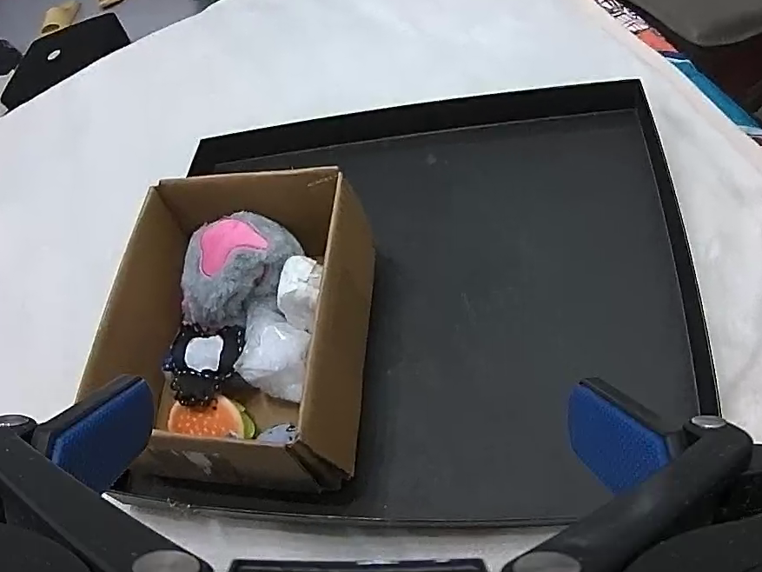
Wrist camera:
<question>Someone wants to drag the cardboard box at <314, 202> to the black tray at <550, 187>. Do they drag it right or left in the picture?</question>
<answer>Right</answer>
<question>Which side is the grey plush toy at <236, 257> on compared to the black tray at <550, 187> in the image, right or left?</question>
<answer>Left</answer>
<question>Is the width of the cardboard box at <314, 202> too great for fingers that open to 0.1 meters?</question>
<answer>Yes</answer>
